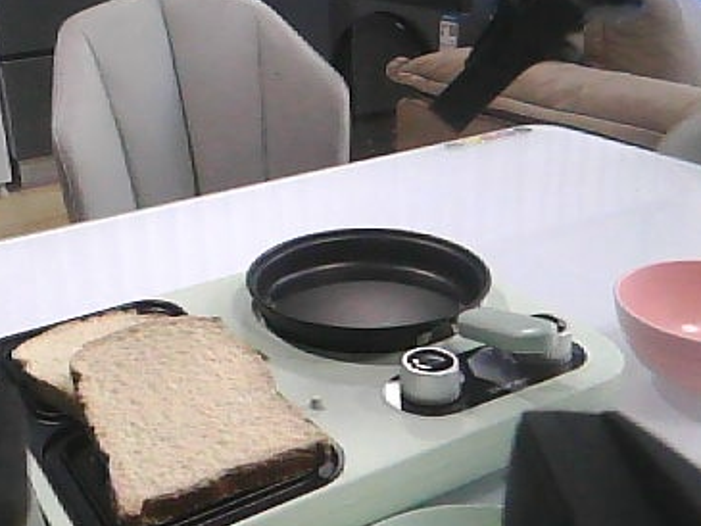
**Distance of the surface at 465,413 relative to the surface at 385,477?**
The distance is about 6.6 centimetres.

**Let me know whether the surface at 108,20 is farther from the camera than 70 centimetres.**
yes

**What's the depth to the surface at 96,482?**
That's 47.0 centimetres.

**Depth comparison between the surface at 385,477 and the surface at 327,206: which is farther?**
The surface at 327,206 is the more distant one.

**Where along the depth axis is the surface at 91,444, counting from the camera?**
Depth: 50.3 centimetres.

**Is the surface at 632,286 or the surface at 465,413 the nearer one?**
Looks like the surface at 465,413.

